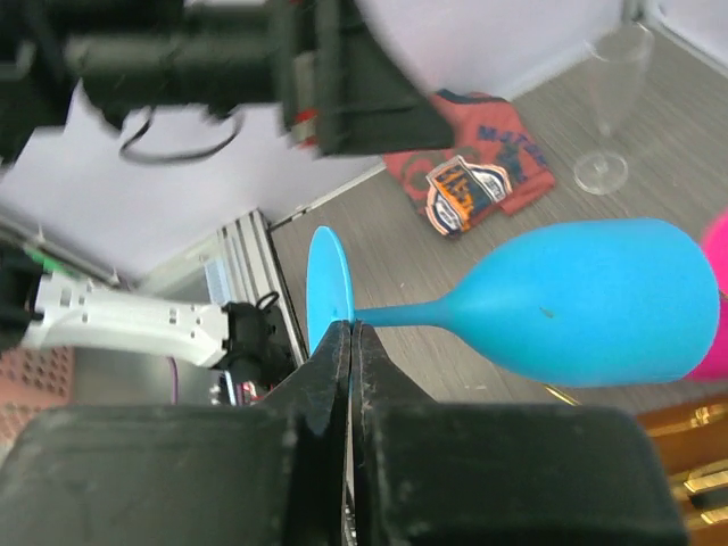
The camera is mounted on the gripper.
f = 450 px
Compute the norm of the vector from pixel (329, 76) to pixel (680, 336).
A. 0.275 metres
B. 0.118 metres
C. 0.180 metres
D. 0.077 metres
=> C
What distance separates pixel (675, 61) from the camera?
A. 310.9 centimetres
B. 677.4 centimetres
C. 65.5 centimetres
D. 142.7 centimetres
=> C
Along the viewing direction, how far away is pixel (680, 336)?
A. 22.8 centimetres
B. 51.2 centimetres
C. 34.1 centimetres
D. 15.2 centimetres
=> D
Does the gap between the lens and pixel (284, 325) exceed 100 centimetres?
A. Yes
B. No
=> B
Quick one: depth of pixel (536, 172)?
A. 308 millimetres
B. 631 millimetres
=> B
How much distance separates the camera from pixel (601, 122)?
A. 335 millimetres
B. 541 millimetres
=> B
